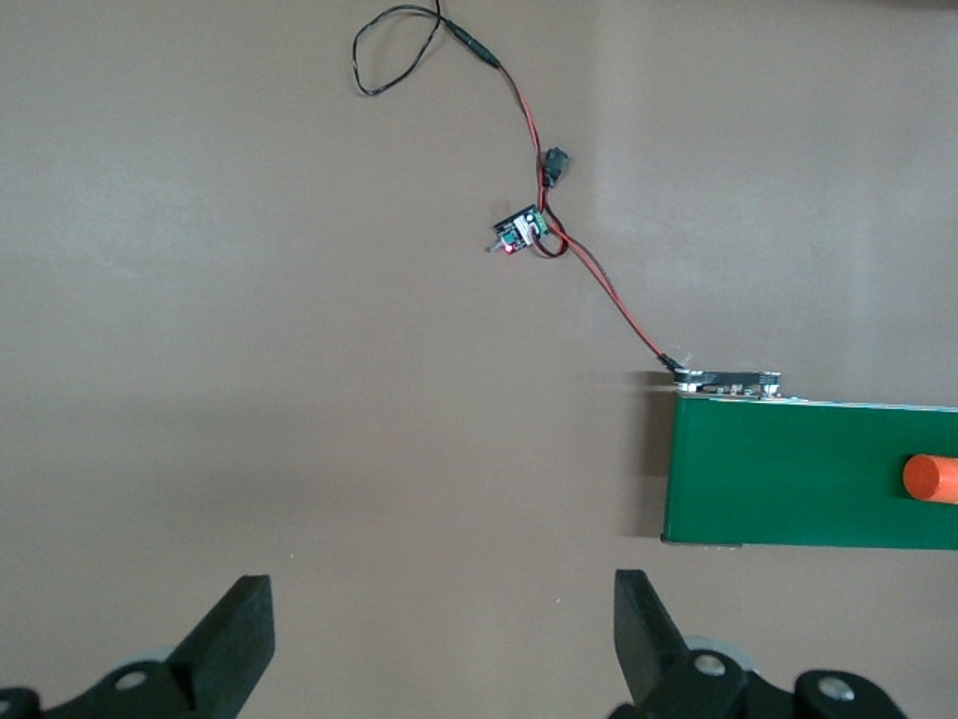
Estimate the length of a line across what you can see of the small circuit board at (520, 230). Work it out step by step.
Physical size ~ 6.4 cm
Edge pixels: (488, 248), (542, 219)
Apparent size = sqrt((542 - 488)**2 + (248 - 219)**2) = 61 px
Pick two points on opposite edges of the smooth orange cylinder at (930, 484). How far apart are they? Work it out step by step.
Physical size ~ 4.4 cm
Edge pixels: (930, 456), (930, 501)
Apparent size = 501 - 456 = 45 px
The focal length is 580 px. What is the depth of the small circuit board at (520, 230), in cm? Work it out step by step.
Distance from the camera = focal length * physical size / apparent size = 580 * 6.4 / 61 = 60.9 cm
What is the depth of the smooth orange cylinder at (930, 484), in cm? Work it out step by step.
Distance from the camera = focal length * physical size / apparent size = 580 * 4.4 / 45 = 56.7 cm
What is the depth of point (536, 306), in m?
0.63
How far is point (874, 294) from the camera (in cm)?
64.4
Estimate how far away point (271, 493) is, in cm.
63.7
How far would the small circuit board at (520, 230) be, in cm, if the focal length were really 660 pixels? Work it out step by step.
Distance from the camera = focal length * physical size / apparent size = 660 * 6.4 / 61 = 69.2 cm
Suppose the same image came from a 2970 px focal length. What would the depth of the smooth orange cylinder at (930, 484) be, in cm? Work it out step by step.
Distance from the camera = focal length * physical size / apparent size = 2970 * 4.4 / 45 = 290.4 cm
